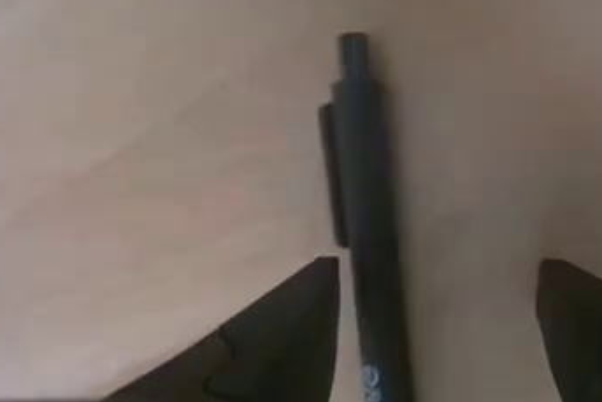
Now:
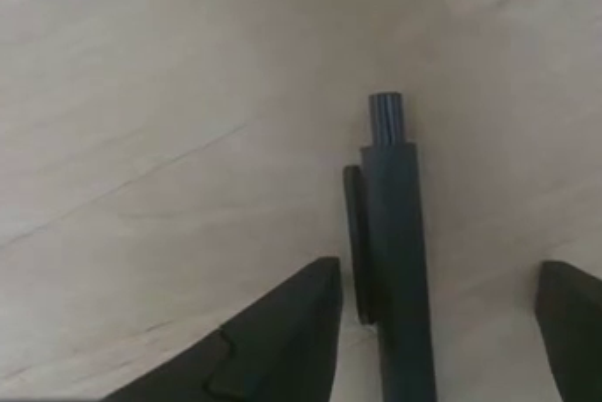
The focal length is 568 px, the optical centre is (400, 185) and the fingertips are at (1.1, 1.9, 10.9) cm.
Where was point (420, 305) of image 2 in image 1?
[390, 230]
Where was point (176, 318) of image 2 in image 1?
[205, 253]
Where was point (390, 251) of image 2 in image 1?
[360, 183]
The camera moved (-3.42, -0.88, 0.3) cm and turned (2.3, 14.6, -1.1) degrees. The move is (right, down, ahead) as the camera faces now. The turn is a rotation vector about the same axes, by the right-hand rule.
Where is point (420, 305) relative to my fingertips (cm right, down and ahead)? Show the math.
Same point in image 1: (390, 230)
Lens distortion: small
Without the rotation = (390, 230) rotated by (-2.3, -14.6, 1.1) degrees = (240, 254)
Shift in x = 240 - 420 = -180 px
Pixels from centre = 240 - 400 = -160 px
Depth = (focal length * move right - pixels from centre * move ahead) / shift = (568 * (-3.42) - (-160) * 0.3) / (-180) = (-1942.56 - (-48)) / (-180) = -1894.56 / (-180) = 10.5 cm
Right of the camera = (x - centre x) * depth / focal length = (420 - 400) * 10.5 / 568 = 0.4 cm
Down from the camera = (y - centre y) * depth / focal length = (305 - 185) * 10.5 / 568 = 2.2 cm
Offset = (right, down, depth) - fingertips = (0.4, 2.2, 10.5) - (1.1, 1.9, 10.9) = (-0.7, 0.3, -0.4) cm
Would the fingertips close on that exact spot? yes
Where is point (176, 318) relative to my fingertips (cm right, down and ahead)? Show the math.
Same point in image 1: (205, 253)
Lens distortion: small
Without the rotation = (205, 253) rotated by (-2.3, -14.6, 1.1) degrees = (20, 281)
Shift in x = 20 - 176 = -156 px
Pixels from centre = 20 - 400 = -380 px
Depth = (focal length * move right - pixels from centre * move ahead) / shift = (568 * (-3.42) - (-380) * 0.3) / (-156) = (-1942.56 - (-114)) / (-156) = -1828.56 / (-156) = 11.7 cm
Right of the camera = (x - centre x) * depth / focal length = (176 - 400) * 11.7 / 568 = -4.6 cm
Down from the camera = (y - centre y) * depth / focal length = (318 - 185) * 11.7 / 568 = 2.7 cm
Offset = (right, down, depth) - fingertips = (-4.6, 2.7, 11.7) - (1.1, 1.9, 10.9) = (-5.7, 0.8, 0.8) cm
Would the fingertips close on that exact spot? no
